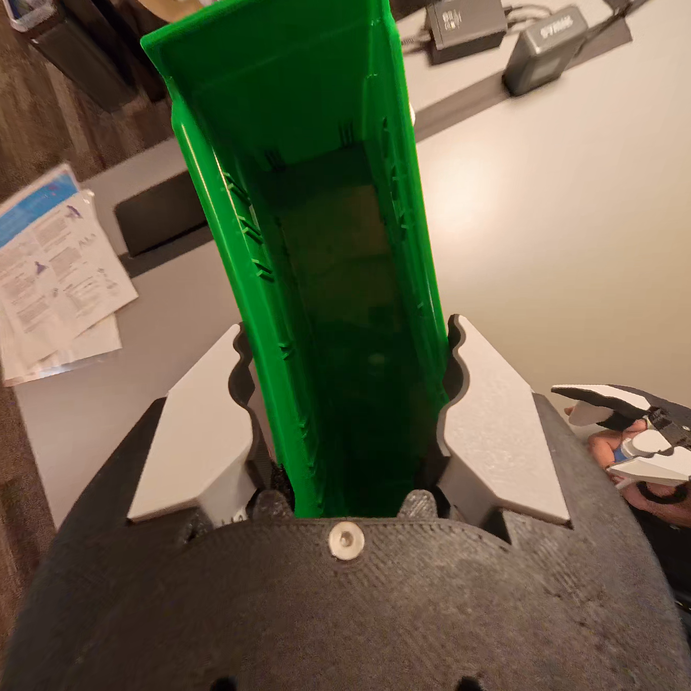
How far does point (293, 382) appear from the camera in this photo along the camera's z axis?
0.574ft

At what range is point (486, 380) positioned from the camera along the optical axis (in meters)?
0.090

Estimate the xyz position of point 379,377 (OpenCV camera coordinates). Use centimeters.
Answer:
(2.7, 2.5, 22.6)

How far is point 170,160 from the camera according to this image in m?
0.481

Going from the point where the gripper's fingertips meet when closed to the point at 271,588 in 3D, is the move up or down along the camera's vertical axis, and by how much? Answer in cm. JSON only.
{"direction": "down", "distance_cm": 5.4}

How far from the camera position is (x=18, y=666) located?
0.041 m

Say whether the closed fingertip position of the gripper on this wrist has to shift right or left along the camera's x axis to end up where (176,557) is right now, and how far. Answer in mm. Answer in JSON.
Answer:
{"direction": "left", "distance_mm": 28}

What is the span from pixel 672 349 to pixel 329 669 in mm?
561

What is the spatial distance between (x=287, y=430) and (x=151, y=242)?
485mm

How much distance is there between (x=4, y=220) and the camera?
50.5cm

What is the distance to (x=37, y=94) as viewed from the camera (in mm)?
1557

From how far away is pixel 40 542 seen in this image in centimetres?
143.6

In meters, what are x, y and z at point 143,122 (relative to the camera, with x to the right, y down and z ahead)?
(-1.032, -1.142, 1.483)

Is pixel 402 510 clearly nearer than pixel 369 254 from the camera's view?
Yes

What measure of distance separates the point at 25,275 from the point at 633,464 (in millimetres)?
861

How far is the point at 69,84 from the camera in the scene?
1.540 m

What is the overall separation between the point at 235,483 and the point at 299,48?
0.185 meters

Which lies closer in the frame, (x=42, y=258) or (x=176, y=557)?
(x=176, y=557)

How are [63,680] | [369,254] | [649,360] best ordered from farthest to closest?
[649,360] → [369,254] → [63,680]

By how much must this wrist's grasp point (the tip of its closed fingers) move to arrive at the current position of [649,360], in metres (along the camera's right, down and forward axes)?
(0.408, 0.036, 0.237)

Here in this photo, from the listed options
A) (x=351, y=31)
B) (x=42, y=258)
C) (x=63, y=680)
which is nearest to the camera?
(x=63, y=680)

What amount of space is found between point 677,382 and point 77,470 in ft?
2.925

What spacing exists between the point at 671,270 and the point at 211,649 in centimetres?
59.5

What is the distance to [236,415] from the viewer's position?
7.9 centimetres

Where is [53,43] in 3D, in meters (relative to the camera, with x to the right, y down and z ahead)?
(-1.215, -1.260, 1.208)

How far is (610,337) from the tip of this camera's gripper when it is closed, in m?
0.436

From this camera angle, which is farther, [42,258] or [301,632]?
[42,258]
